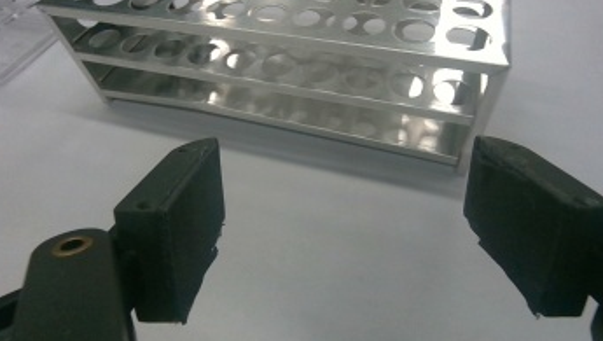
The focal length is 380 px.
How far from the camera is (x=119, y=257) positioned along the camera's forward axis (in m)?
0.07

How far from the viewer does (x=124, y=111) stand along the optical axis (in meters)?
0.26

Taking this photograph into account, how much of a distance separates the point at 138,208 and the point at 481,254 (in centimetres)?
16.2

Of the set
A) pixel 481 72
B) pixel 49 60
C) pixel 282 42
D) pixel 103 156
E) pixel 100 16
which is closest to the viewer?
pixel 481 72

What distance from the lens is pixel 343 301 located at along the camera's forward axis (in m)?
0.17

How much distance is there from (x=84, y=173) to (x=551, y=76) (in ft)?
1.01

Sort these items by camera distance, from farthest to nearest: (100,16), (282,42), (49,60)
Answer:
1. (49,60)
2. (100,16)
3. (282,42)

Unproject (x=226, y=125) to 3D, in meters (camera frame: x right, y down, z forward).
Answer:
(-0.048, -0.029, 0.246)

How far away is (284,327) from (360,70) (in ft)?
0.40

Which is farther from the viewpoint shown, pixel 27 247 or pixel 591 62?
pixel 591 62

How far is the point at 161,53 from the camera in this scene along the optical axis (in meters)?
0.22

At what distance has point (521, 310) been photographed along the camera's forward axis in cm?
16.1

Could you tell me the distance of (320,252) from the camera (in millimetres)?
187

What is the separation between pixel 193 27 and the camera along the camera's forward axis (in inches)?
7.41

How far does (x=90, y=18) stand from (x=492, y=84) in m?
0.21

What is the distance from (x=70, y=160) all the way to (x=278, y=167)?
0.13 metres

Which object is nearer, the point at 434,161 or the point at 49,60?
the point at 434,161

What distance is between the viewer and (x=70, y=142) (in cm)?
25.0

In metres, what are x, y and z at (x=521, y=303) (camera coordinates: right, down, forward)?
(0.097, 0.059, 0.163)

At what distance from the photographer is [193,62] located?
0.21 metres

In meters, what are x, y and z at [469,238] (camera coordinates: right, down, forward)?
(0.083, 0.034, 0.184)

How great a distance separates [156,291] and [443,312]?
0.440ft

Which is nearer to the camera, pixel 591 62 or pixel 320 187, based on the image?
pixel 320 187
